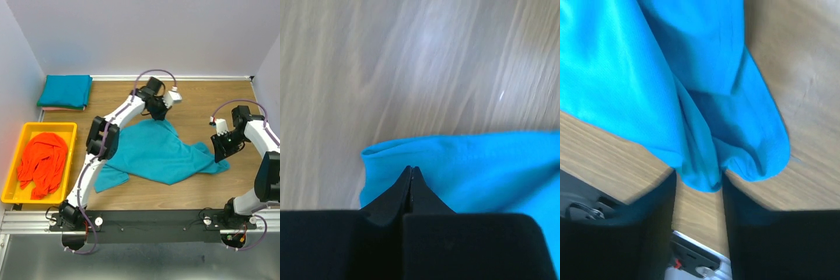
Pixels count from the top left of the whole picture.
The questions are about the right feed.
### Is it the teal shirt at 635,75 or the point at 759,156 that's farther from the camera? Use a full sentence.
Measured from the camera, the farther of the teal shirt at 635,75 and the point at 759,156 is the point at 759,156.

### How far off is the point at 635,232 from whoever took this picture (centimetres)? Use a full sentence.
Relative to the camera, the point at 635,232 sits at a depth of 7 centimetres.

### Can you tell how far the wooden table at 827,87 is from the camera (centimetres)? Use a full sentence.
The z-distance from the camera to the wooden table at 827,87 is 15 centimetres.

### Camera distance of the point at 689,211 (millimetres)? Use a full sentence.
From the lens, the point at 689,211 is about 280 millimetres away.

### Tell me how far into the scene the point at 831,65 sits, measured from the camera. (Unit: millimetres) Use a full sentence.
The point at 831,65 is at a depth of 142 millimetres.

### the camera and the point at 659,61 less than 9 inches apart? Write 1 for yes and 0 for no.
1

